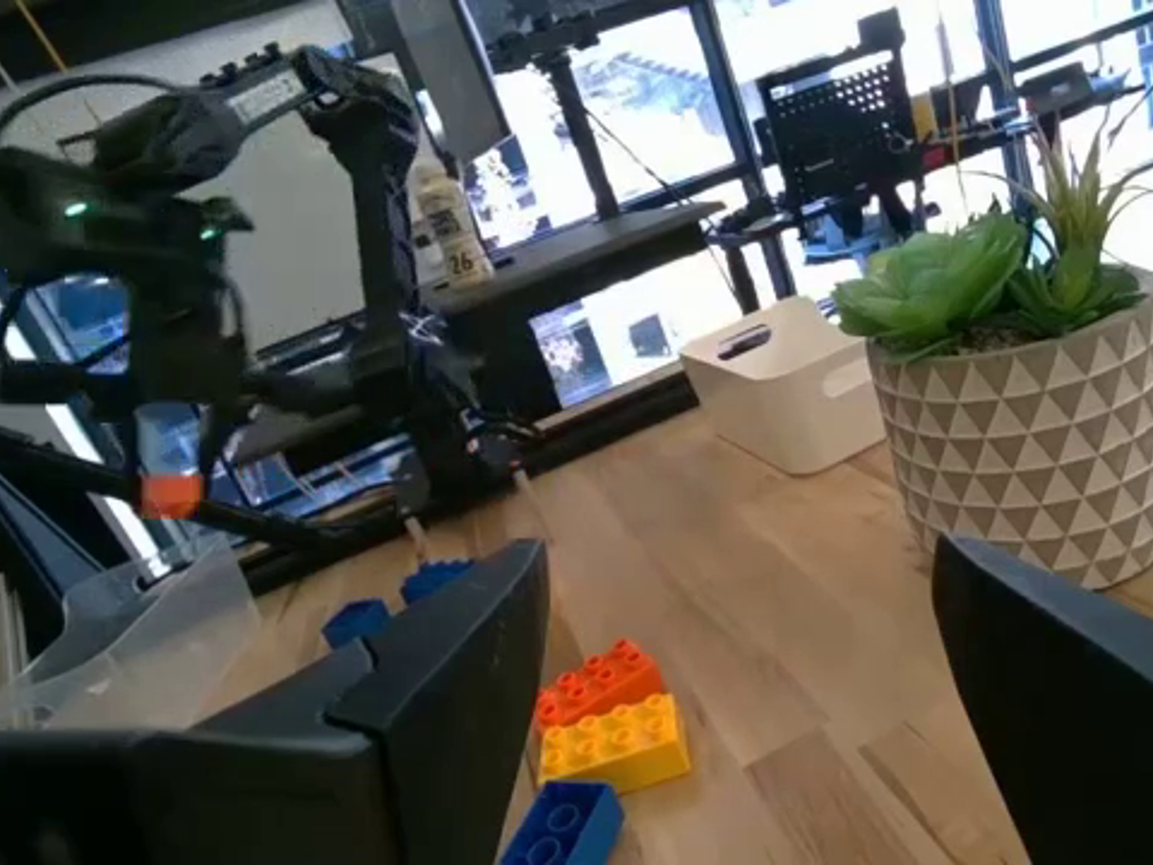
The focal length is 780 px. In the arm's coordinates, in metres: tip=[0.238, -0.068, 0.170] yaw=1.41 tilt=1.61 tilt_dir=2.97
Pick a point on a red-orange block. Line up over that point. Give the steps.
Red-orange block: pixel (616, 681)
Going straight down, the gripper lands: below the picture
Error right in the picture ≈ -0.094 m
Error up in the picture ≈ 0.229 m
Picture right, in the arm's axes = (cos(yaw), sin(yaw)) = (cos(1.41), sin(1.41)) = (0.160, 0.987)
Picture up, in the arm's axes = (-sin(yaw), cos(yaw)) = (-0.987, 0.160)
Move = error right · picture right + error up · picture up = -0.094 · (0.160, 0.987) + 0.229 · (-0.987, 0.160) = (-0.241, -0.056) m
Goal = tip + move = (0.238, -0.068) + (-0.241, -0.056) = (-0.003, -0.124) m
Length of the move = √((-0.241)² + (-0.056)²) = 0.247 m
Already lined up (within 0.02 m)? 0.247 ≥ 0.02, so no
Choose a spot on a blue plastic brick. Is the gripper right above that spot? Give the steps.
Blue plastic brick: pixel (568, 827)
Going straight down, the gripper lands: below the picture
Error right in the picture ≈ -0.109 m
Error up in the picture ≈ 0.144 m
Picture right, in the arm's axes = (cos(yaw), sin(yaw)) = (cos(1.41), sin(1.41)) = (0.160, 0.987)
Picture up, in the arm's axes = (-sin(yaw), cos(yaw)) = (-0.987, 0.160)
Move = error right · picture right + error up · picture up = -0.109 · (0.160, 0.987) + 0.144 · (-0.987, 0.160) = (-0.160, -0.085) m
Goal = tip + move = (0.238, -0.068) + (-0.160, -0.085) = (0.078, -0.153) m
Length of the move = √((-0.160)² + (-0.085)²) = 0.181 m
Lined up (within 0.02 m)? 0.181 ≥ 0.02, so no
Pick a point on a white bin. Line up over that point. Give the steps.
White bin: pixel (786, 388)
Going straight down, the gripper lands: below the picture
Error right in the picture ≈ 0.036 m
Error up in the picture ≈ 0.421 m
Picture right, in the arm's axes = (cos(yaw), sin(yaw)) = (cos(1.41), sin(1.41)) = (0.160, 0.987)
Picture up, in the arm's axes = (-sin(yaw), cos(yaw)) = (-0.987, 0.160)
Move = error right · picture right + error up · picture up = 0.036 · (0.160, 0.987) + 0.421 · (-0.987, 0.160) = (-0.410, 0.103) m
Goal = tip + move = (0.238, -0.068) + (-0.410, 0.103) = (-0.172, 0.035) m
Length of the move = √((-0.410)² + 0.103²) = 0.423 m
Already lined up (within 0.02 m)? 0.423 ≥ 0.02, so no
